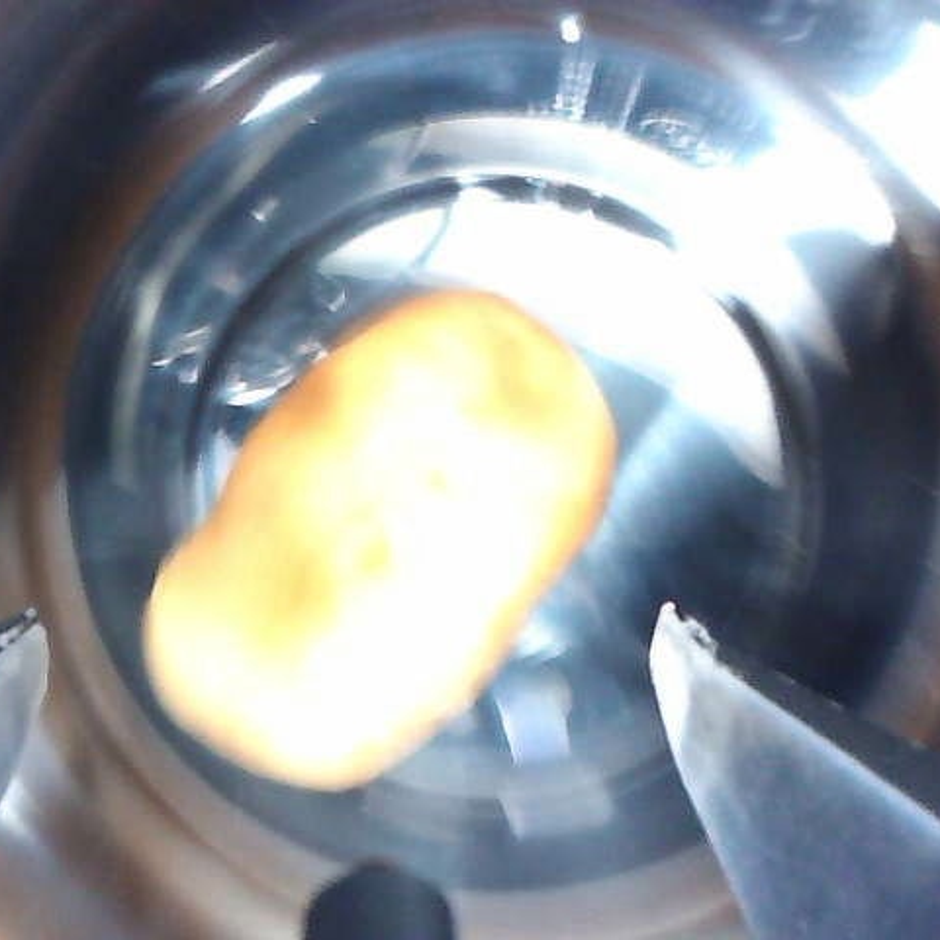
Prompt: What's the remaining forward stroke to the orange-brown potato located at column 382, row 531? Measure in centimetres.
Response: 1.2cm

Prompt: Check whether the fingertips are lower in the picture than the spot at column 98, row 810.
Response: no

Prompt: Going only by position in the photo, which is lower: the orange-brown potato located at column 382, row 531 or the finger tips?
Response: the finger tips

